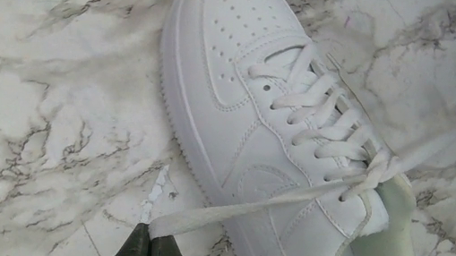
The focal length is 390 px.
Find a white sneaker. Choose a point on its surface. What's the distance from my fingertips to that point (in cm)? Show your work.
Where the fingertips would meet: at (153, 231), depth: about 14.9 cm
White sneaker: at (275, 135), depth: about 22.3 cm
Forward = object depth - fingertip depth = 22.3 - 14.9 = 7.4 cm
Right of the fingertips: about 6.7 cm
Down from the fingertips: about -4.6 cm
Straight-line distance = sqrt(forward^2 + right^2 + down^2) = sqrt(7.4^2 + 6.7^2 + (-4.6)^2) = 11.0 cm
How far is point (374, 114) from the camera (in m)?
0.332
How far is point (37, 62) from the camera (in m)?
0.268
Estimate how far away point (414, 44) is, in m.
0.348
